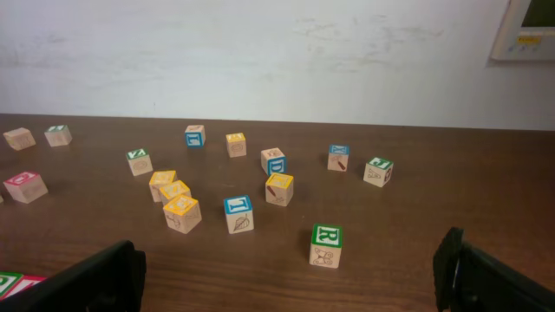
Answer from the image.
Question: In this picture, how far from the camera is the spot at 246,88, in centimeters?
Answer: About 60.5 cm from the camera.

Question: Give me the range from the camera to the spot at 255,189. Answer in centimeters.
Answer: The depth is 41.4 cm.

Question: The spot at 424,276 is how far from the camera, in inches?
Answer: The depth is 11.1 in.

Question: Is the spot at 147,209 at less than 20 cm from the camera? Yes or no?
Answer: no

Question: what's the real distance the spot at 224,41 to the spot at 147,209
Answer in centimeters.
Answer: 35.9 cm

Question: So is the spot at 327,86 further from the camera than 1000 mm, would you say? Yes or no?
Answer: no

